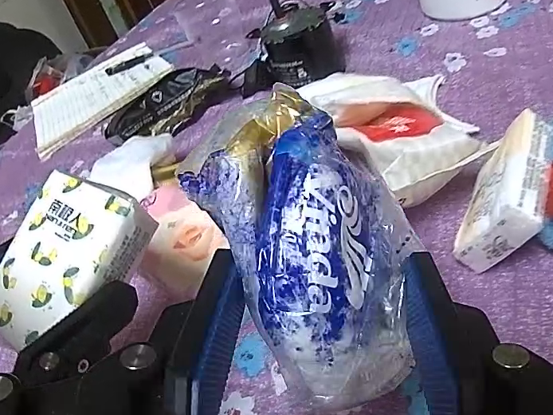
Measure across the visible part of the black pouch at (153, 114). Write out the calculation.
Real size ≈ 11.7 cm
Edge pixels: (111, 141), (224, 70)
Size in pixels = √((224 − 111)² + (141 − 70)²) = 133 px
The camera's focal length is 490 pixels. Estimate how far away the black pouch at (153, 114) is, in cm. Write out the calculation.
Distance = focal length × real size / size in pixels = 490 × 11.7 / 133 = 43.1 cm
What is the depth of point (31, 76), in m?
1.352
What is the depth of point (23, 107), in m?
1.272
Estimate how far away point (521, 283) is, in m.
0.192
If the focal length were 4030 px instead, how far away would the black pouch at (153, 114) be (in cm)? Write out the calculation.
Distance = focal length × real size / size in pixels = 4030 × 11.7 / 133 = 354.5 cm
